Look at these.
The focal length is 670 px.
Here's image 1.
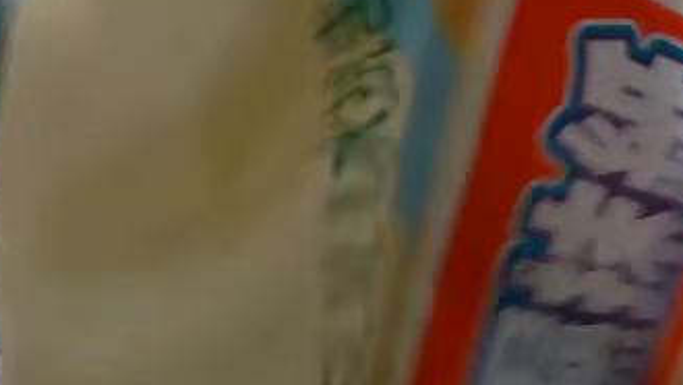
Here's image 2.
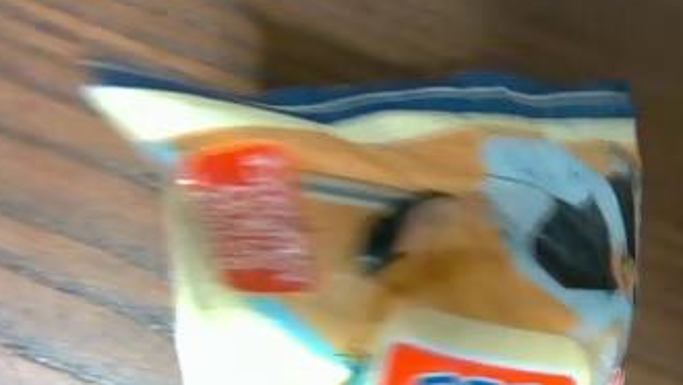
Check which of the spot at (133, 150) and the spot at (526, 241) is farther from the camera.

The spot at (133, 150)

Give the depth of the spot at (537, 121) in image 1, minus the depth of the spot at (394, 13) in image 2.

-0.109 m

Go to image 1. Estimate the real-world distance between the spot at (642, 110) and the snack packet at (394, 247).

0.032 m

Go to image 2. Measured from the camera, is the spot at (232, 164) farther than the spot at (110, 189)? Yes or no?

No

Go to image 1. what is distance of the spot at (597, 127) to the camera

0.072 m

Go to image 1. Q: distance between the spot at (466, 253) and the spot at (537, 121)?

0.016 m

